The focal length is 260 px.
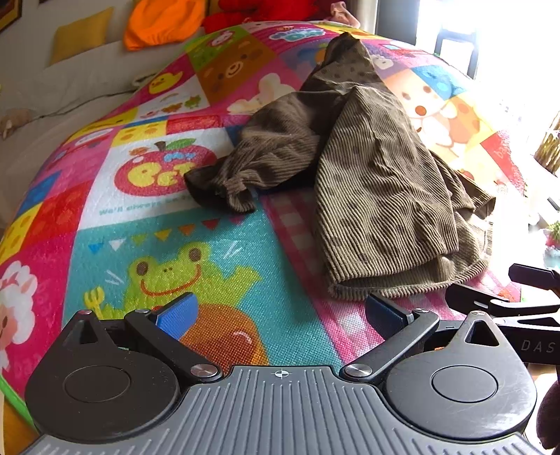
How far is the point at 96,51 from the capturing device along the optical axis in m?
0.775

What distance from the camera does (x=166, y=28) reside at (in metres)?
0.773

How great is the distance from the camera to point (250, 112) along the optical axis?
462 mm

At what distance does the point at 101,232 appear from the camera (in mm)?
203

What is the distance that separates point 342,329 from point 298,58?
20.65 inches

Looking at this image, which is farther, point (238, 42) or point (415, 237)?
point (238, 42)

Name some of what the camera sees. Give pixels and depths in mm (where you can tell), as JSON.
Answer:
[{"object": "orange cushion", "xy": [161, 24], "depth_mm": 761}, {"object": "brown corduroy garment", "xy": [377, 182], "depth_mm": 240}, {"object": "pale sofa", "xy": [70, 91]}, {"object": "colourful cartoon play mat", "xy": [216, 252], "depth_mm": 199}]

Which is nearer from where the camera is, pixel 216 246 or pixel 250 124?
pixel 216 246

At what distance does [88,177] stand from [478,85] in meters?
0.688

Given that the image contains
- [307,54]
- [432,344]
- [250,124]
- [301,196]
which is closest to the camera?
[432,344]

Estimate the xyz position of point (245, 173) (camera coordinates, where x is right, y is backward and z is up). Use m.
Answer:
(-0.030, -0.213, 0.049)

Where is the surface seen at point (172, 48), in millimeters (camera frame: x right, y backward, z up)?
(-455, -828, 766)

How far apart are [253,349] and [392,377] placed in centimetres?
10.4

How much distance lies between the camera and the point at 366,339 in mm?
150

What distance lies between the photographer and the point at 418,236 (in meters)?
0.198

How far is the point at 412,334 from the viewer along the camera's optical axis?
0.253ft

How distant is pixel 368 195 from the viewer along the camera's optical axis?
0.753 feet

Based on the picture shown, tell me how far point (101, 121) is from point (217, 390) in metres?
0.823
